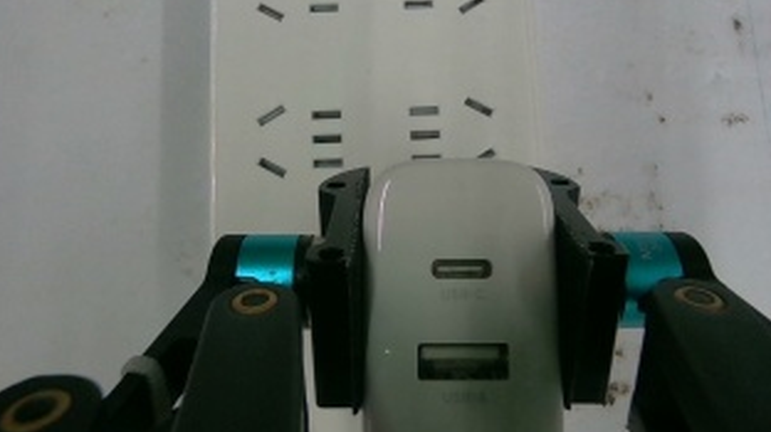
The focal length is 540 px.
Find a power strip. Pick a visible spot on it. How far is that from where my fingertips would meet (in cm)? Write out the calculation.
Where the fingertips would meet: at (429, 213), depth ≈ 11.2 cm
Power strip: at (374, 77), depth ≈ 14.0 cm
Forward = object depth - fingertip depth = 14.0 - 11.2 = 2.8 cm
Right of the fingertips ≈ -1.2 cm
Down from the fingertips ≈ -3.4 cm
Straight-line distance = √(forward² + right² + down²) = √(2.8² + (-1.2)² + (-3.4)²) = 4.6 cm
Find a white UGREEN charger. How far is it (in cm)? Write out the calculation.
Position in the image: (463, 406)
Edge pixels: (369, 319), (554, 319)
Span in the image = 554 - 369 = 185 px
Physical span ≈ 2.8 cm
Depth = focal length × physical span / span in the image = 540 × 2.8 / 185 = 8.2 cm
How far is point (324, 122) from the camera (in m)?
0.139
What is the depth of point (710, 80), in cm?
17.0
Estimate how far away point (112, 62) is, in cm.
17.0
